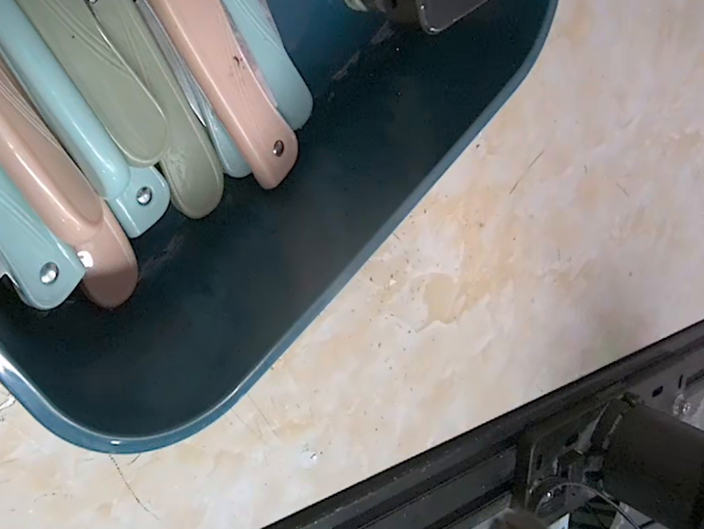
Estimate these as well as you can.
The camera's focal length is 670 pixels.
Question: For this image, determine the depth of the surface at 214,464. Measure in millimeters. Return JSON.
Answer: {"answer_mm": 299}

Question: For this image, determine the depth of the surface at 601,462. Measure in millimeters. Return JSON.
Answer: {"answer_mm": 528}

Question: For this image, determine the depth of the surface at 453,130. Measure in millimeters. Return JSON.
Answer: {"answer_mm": 256}

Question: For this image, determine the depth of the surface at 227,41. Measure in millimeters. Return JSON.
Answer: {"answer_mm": 219}

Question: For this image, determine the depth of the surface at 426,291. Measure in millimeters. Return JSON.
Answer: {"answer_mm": 378}

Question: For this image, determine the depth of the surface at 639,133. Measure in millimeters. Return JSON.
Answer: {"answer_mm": 494}

